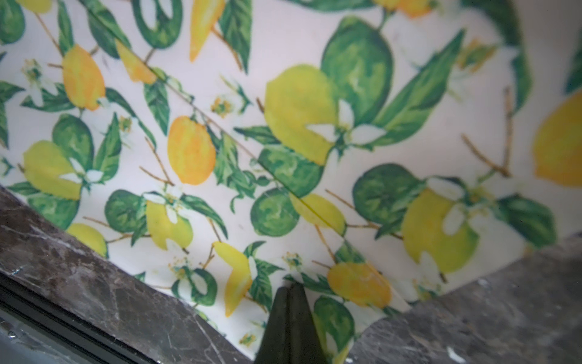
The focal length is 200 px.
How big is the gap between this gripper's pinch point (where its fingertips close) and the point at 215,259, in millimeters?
39

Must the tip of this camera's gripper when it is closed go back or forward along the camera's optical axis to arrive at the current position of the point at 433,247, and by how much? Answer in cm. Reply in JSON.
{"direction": "back", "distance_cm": 2.1}

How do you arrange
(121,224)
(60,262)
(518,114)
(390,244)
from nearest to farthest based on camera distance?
(518,114) < (390,244) < (121,224) < (60,262)

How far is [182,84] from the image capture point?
2.81 inches

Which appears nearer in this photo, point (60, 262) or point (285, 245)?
point (285, 245)

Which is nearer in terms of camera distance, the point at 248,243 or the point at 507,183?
the point at 507,183

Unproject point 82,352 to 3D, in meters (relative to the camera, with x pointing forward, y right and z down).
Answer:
(0.197, -0.201, 0.154)

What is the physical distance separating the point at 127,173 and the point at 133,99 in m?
0.03

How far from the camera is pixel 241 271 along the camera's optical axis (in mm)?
97

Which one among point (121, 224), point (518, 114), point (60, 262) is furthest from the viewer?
point (60, 262)

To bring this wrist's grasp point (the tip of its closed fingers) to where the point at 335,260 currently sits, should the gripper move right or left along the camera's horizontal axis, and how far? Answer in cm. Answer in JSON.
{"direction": "right", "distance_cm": 1.8}

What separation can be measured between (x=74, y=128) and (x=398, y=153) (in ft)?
0.43

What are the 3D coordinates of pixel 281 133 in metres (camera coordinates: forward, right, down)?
(0.070, -0.003, -0.015)

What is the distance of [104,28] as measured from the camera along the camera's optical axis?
0.235 ft

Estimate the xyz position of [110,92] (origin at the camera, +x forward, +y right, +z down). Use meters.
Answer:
(0.080, -0.070, -0.032)

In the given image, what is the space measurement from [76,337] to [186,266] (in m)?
0.19

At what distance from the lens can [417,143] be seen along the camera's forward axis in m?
0.06

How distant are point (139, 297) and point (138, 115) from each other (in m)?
0.12

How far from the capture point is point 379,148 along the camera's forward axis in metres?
0.07

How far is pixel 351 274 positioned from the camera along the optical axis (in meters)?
0.09

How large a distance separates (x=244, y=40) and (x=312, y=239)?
70 mm

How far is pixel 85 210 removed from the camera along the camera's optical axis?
0.337 ft

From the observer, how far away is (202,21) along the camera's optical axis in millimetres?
63

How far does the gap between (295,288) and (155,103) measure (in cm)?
8.9

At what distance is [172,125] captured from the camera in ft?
0.26

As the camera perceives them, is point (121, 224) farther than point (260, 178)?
Yes

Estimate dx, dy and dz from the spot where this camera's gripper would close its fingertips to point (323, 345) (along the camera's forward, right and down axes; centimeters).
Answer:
(0.3, 1.6, 2.4)
